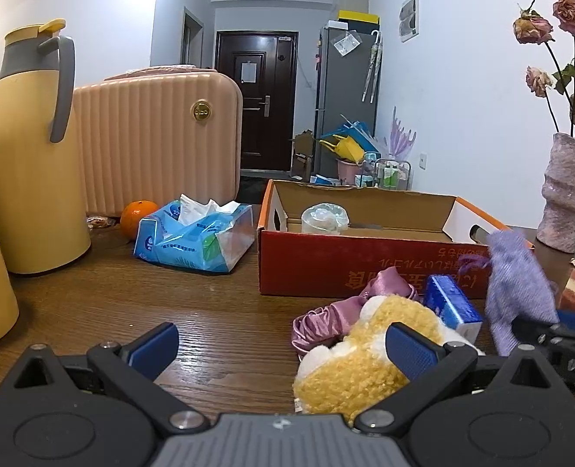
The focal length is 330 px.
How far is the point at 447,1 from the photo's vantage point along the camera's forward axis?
1.293 meters

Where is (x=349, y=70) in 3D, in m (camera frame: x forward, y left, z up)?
(2.722, -0.579, 1.522)

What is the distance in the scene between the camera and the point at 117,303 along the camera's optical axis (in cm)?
29.1

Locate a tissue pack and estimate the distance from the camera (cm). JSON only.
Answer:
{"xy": [194, 238], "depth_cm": 36.0}

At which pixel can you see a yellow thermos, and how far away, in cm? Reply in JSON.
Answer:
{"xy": [30, 150], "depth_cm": 27.2}

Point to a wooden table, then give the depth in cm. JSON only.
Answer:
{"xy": [207, 303], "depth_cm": 30.6}

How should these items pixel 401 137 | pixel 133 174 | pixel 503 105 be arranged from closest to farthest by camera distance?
pixel 133 174, pixel 503 105, pixel 401 137

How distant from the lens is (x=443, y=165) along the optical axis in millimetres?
1554

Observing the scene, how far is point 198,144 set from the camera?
45.0 centimetres

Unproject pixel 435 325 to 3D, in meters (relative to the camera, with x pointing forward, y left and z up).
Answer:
(0.173, -0.088, -0.054)

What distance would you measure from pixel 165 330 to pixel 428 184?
1877 mm

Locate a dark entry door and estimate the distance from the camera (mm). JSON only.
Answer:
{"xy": [257, 99], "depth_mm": 4395}

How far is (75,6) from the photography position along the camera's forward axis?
1.957m

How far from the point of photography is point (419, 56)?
1.784m

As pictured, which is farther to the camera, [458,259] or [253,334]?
[458,259]

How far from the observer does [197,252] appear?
354 mm

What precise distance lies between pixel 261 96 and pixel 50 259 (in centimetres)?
452.4

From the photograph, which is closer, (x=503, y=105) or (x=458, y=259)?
(x=458, y=259)

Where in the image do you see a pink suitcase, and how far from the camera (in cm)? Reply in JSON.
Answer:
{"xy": [158, 141], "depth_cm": 44.5}

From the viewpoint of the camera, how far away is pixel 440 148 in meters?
1.580

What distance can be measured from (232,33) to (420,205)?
4619mm

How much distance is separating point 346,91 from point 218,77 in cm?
270.2

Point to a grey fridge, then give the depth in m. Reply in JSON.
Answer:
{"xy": [345, 94], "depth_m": 2.808}
